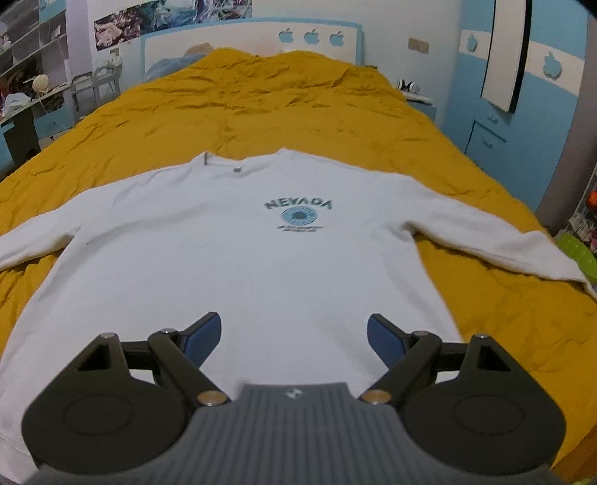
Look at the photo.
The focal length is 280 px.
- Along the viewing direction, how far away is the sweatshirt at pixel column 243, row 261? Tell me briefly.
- Approximately 315 millimeters.
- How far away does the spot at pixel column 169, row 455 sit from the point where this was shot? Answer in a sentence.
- The spot at pixel column 169, row 455 sits about 36 millimeters away.
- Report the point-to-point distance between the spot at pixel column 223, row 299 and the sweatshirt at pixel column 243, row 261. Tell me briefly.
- approx 61 millimeters
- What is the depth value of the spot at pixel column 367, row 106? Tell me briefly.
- 940 millimeters from the camera.
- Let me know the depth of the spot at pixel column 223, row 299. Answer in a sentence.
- That's 268 millimeters.
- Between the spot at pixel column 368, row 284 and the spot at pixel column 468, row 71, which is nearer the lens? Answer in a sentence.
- The nearer one is the spot at pixel column 368, row 284.
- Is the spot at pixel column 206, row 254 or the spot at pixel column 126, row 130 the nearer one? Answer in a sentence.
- The closer one is the spot at pixel column 206, row 254.
